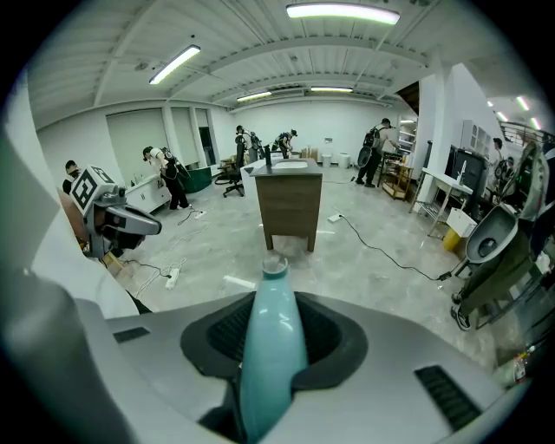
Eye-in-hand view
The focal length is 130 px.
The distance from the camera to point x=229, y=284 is 1009 millimeters.
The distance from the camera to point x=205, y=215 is 2039 millimeters.
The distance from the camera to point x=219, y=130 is 4071 millimeters.
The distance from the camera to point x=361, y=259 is 1092 millimeters.
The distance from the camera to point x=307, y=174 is 777 millimeters.
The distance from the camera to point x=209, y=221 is 1864 millimeters.
